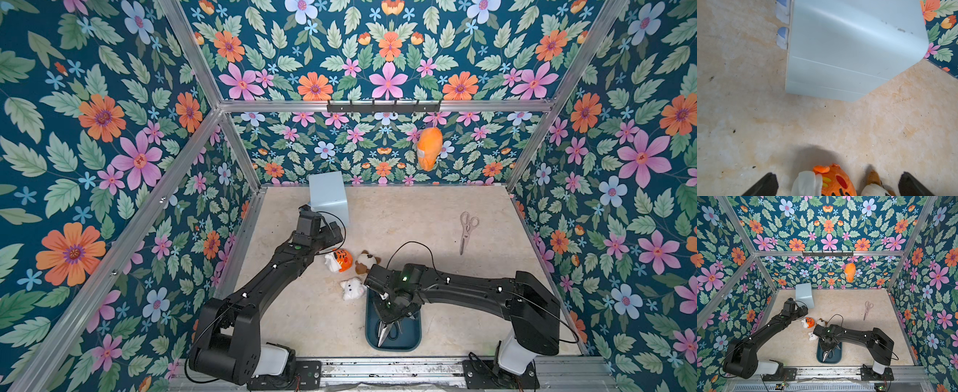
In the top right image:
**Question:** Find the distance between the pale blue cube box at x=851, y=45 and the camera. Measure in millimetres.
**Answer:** 115

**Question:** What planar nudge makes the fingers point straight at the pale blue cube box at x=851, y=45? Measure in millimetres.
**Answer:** right 10 and up 81

